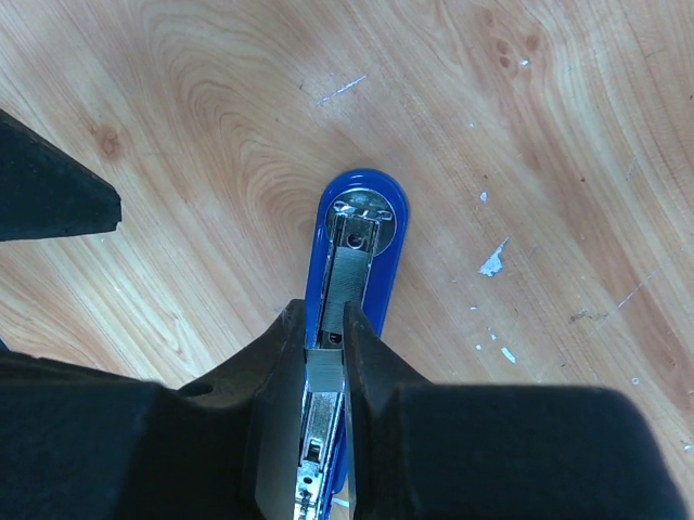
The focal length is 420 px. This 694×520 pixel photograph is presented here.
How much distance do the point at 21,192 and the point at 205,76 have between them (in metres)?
0.091

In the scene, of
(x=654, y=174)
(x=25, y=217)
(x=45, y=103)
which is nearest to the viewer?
(x=25, y=217)

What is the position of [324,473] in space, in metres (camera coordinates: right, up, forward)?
(-0.008, -0.092, 0.177)

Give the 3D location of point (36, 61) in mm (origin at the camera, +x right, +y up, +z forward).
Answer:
(-132, 84, 179)

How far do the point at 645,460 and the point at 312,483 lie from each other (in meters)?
0.173

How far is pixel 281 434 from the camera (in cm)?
7.9

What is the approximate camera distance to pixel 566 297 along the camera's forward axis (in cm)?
17.5

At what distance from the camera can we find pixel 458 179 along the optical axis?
0.169 meters

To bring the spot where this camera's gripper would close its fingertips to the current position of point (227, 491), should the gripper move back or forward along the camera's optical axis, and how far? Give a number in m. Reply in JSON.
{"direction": "back", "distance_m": 0.095}

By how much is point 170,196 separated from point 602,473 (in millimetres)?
187

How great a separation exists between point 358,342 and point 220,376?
0.035 m

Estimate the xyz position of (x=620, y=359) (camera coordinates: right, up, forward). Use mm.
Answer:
(118, -43, 178)

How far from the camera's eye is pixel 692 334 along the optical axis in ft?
0.564

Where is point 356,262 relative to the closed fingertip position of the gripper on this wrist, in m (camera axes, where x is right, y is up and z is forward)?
(0.011, 0.018, 0.004)

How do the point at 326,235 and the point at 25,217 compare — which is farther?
the point at 326,235

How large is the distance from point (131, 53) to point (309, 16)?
3.00 inches

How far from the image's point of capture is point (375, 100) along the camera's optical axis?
0.166 meters

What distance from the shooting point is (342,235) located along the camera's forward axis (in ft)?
0.511

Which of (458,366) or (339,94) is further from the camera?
(458,366)

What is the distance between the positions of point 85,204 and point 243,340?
0.100 metres

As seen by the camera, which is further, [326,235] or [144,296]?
[144,296]

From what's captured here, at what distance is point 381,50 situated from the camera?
162 millimetres

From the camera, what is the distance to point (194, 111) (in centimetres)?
17.6

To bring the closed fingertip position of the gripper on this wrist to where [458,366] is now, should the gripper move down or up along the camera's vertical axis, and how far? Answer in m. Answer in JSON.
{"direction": "down", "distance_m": 0.029}

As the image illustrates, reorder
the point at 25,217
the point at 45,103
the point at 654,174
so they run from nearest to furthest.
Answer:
1. the point at 25,217
2. the point at 654,174
3. the point at 45,103

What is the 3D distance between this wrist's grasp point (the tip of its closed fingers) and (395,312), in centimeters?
4.7

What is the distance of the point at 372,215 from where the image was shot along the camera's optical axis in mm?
161
